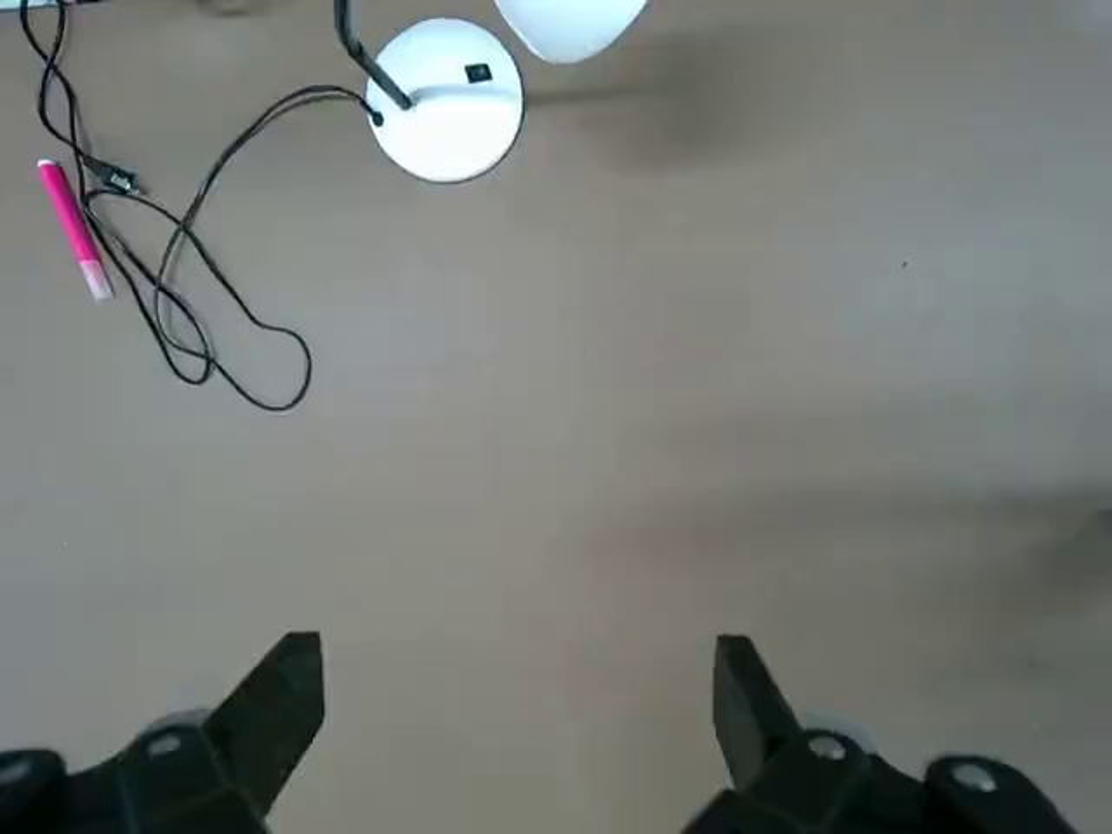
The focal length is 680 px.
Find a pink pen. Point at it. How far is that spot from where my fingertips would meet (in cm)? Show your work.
Where the fingertips would meet: pixel (523, 645), depth ≈ 15.6 cm
Pink pen: pixel (56, 183), depth ≈ 61.5 cm
Ahead = object depth − fingertip depth = 61.5 − 15.6 = 45.9 cm
Right of the fingertips ≈ -45.5 cm
Down from the fingertips ≈ -27.5 cm
Distance = √(ahead² + right² + down²) = √(45.9² + (-45.5)² + (-27.5)²) = 70.2 cm
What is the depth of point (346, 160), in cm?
61.4
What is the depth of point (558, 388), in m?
0.62
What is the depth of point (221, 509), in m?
0.65
